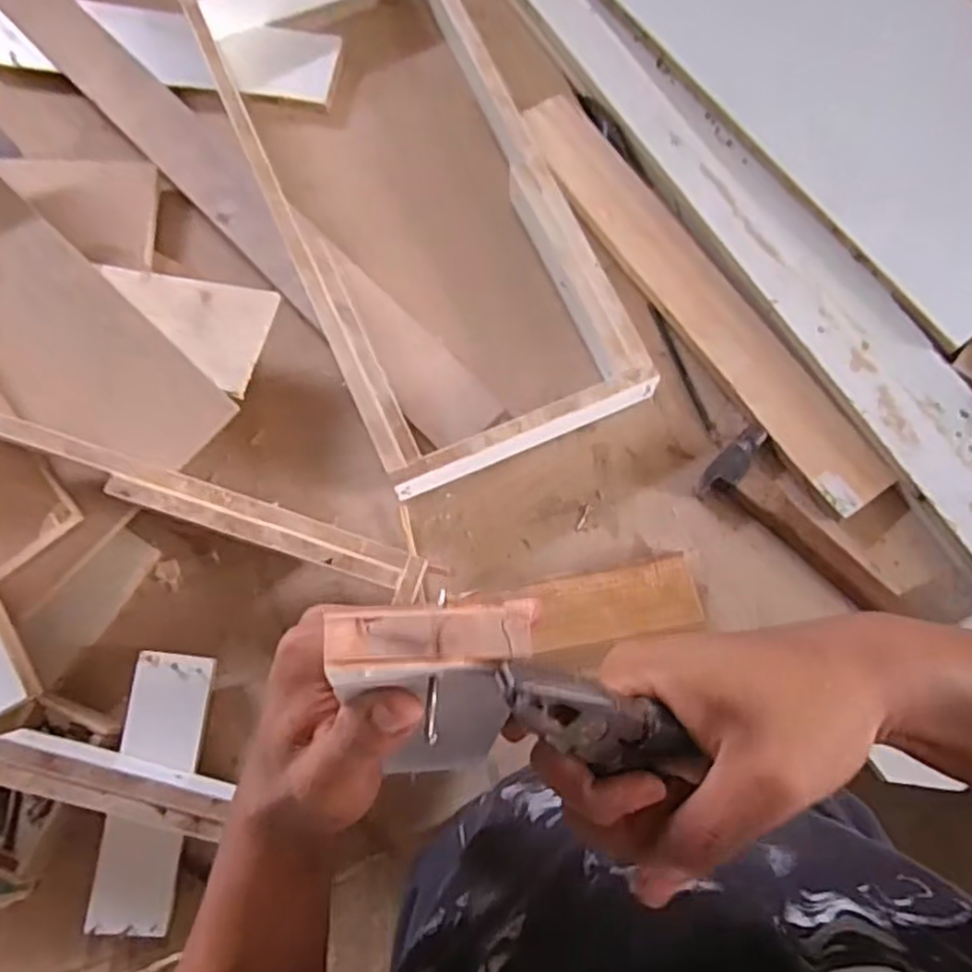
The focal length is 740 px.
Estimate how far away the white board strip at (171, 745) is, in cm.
66.1
